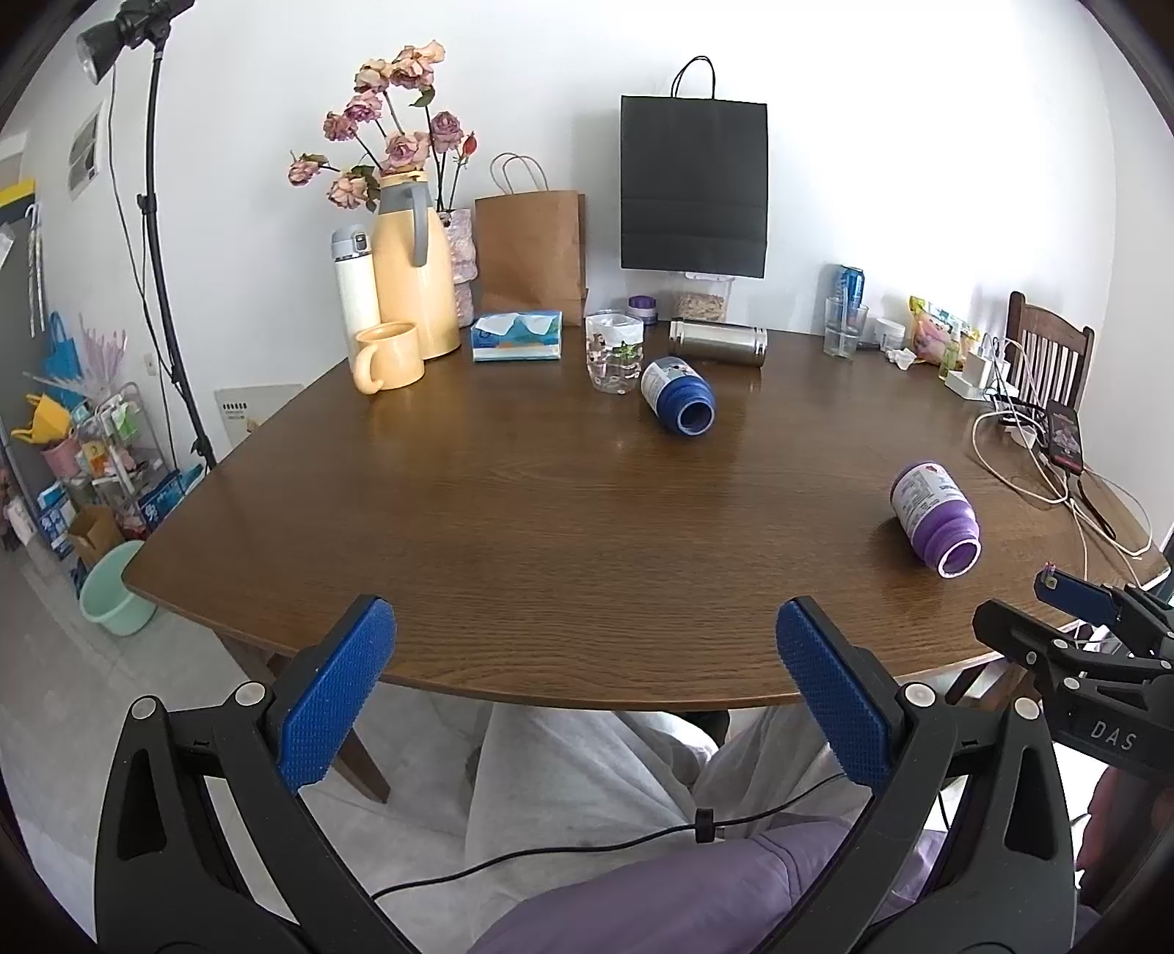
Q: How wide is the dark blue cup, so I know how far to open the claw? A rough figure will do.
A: 6cm
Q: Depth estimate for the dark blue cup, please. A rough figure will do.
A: 43cm
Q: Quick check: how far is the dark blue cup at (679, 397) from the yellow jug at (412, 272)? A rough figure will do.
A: 44cm
